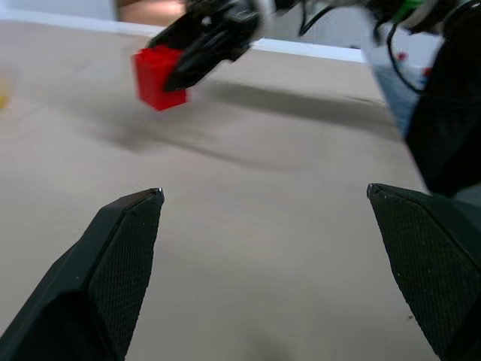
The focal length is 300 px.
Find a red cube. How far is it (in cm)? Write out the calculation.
Position in the image: (157, 76)
Edge pixels: (155, 46), (165, 109)
Size in the image = √((165 − 155)² + (109 − 46)²) = 64 px
Physical size ≈ 5.8 cm
Distance = focal length × physical size ÷ size in the image = 300 × 5.8 ÷ 64 = 27.2 cm
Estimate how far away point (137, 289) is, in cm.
7.7
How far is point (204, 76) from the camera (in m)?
0.26
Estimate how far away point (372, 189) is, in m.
0.10
